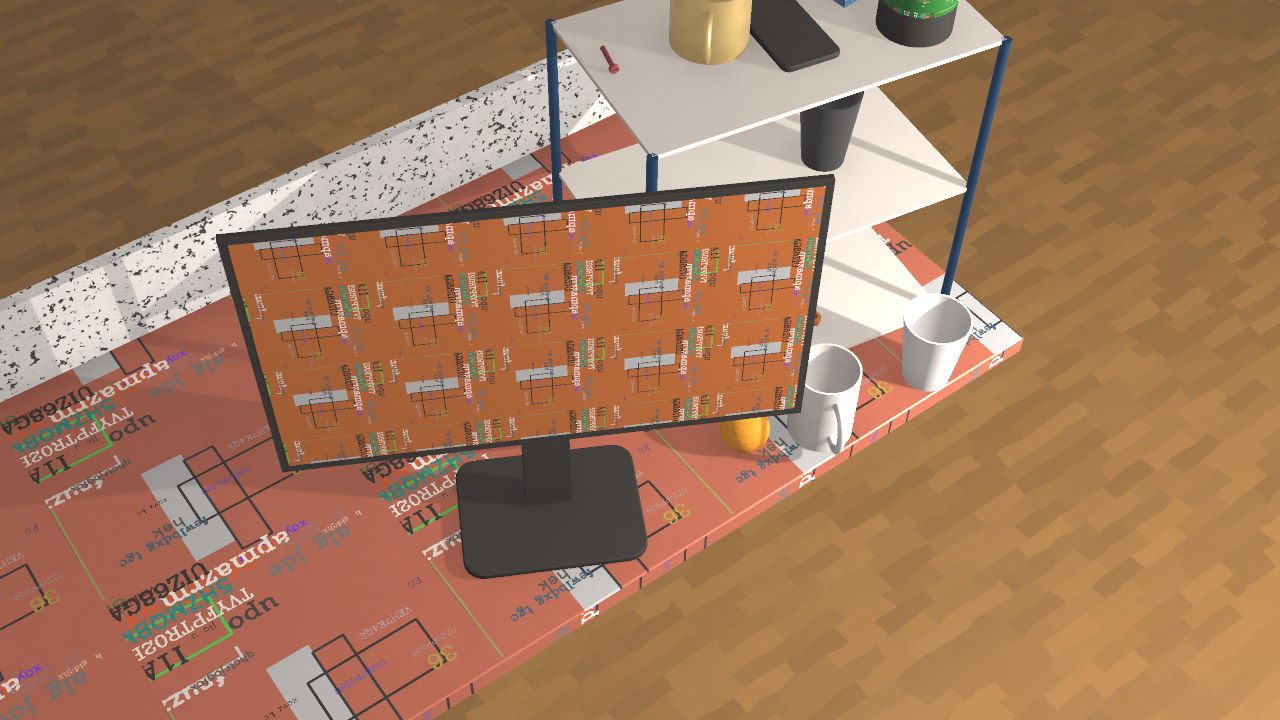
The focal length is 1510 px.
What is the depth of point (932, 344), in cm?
187.3
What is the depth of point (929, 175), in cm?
188.8
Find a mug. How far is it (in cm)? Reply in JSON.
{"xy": [709, 29], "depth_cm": 159.9}
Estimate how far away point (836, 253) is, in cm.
211.4
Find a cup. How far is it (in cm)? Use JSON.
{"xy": [937, 326], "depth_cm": 195.9}
